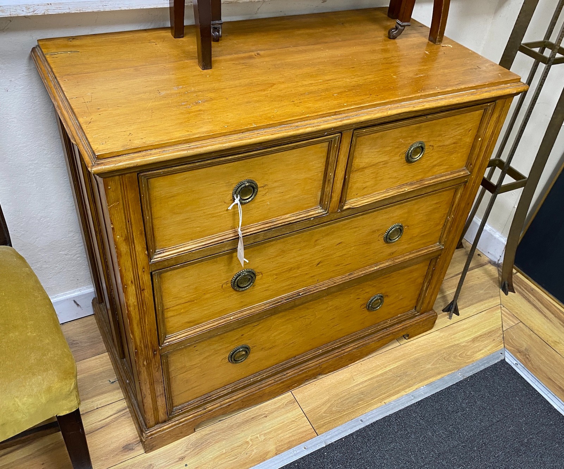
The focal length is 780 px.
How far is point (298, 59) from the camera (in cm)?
175.2
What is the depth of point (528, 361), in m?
2.301
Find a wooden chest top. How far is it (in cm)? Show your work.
Pixel: (253, 83)
Edge pixels: (53, 100), (516, 76)
Apparent size = sqrt((516 - 53)^2 + (100 - 76)^2) = 464 px
Real size ≈ 98.7 cm
Distance = focal length * real size / apparent size = 780 * 98.7 / 464 = 165.9 cm
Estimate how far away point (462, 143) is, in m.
1.848
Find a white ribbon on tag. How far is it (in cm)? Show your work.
Pixel: (239, 230)
Edge pixels: (236, 195), (243, 266)
Apparent size = sqrt((243 - 236)^2 + (266 - 195)^2) = 71 px
Real size ≈ 15.1 cm
Distance = focal length * real size / apparent size = 780 * 15.1 / 71 = 165.9 cm
